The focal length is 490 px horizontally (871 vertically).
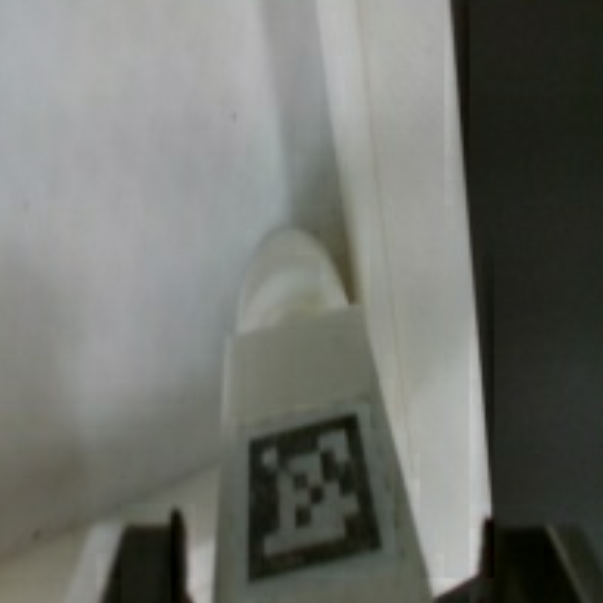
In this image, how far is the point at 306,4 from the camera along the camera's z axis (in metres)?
0.134

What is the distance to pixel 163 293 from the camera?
0.145 meters

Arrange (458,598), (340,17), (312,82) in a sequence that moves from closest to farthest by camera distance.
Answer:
1. (340,17)
2. (312,82)
3. (458,598)

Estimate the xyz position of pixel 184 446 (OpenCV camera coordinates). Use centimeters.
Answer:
(-3.6, 2.5, 15.3)

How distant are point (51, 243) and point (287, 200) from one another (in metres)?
0.067

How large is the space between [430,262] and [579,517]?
9.1 centimetres

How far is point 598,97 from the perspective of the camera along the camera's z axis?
14.6cm

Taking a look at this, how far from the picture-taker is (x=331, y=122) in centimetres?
14.0

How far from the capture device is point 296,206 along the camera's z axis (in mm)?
143

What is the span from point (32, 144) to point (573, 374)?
16.8cm

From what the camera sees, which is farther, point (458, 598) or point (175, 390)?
point (458, 598)

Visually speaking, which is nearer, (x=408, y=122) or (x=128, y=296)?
(x=408, y=122)

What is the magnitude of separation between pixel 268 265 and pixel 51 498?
83 millimetres

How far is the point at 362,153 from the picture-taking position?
0.383 ft

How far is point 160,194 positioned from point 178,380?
0.106ft

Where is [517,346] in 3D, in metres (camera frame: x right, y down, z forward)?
(0.069, 0.008, 0.157)

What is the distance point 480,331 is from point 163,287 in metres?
0.098

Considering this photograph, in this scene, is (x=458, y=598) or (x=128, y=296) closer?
(x=128, y=296)

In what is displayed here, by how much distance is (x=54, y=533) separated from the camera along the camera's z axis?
6.10 inches

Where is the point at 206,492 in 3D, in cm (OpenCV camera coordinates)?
(-2.8, 3.2, 14.7)

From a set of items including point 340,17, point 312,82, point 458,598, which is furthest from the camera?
point 458,598

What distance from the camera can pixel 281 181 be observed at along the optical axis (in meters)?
0.142

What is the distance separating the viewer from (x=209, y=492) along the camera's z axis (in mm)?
146
